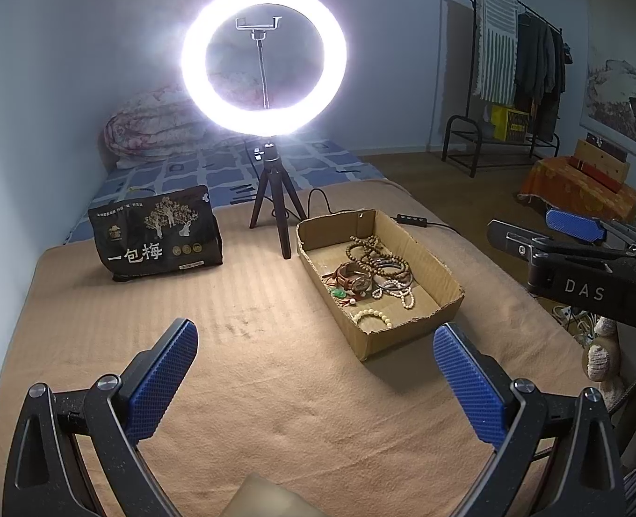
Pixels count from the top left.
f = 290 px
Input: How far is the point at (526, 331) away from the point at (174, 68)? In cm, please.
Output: 175.6
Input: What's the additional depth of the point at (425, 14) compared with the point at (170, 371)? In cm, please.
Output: 133.0
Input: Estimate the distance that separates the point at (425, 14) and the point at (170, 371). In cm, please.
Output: 237.4
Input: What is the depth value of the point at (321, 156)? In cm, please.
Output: 101.8
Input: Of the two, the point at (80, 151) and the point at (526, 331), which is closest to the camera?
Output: point at (526, 331)
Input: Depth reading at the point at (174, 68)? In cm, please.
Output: 114.7
